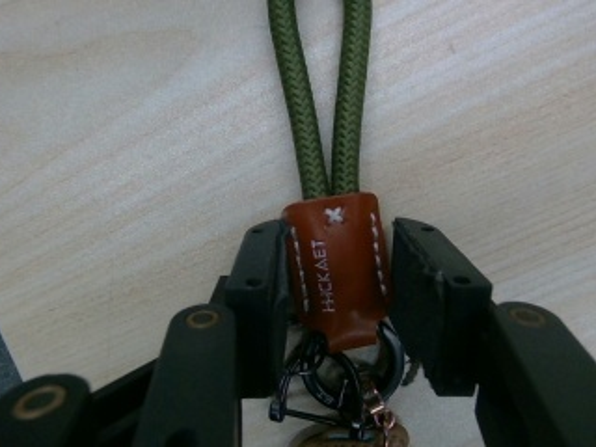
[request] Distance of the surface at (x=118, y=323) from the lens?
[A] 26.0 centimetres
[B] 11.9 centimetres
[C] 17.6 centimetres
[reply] B
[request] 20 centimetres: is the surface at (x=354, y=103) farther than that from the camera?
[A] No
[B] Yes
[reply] A
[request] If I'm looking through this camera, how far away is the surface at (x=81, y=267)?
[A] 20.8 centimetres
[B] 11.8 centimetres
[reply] B
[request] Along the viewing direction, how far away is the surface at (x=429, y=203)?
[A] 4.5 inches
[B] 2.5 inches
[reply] A
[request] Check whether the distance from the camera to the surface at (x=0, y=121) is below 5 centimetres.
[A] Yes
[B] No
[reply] B
